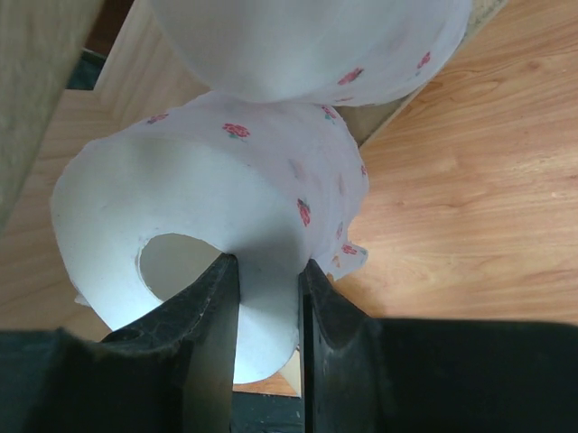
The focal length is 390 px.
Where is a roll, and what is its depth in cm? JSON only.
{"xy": [231, 176], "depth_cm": 11.7}
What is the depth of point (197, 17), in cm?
12.8
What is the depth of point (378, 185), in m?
0.451
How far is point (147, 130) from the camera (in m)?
0.121
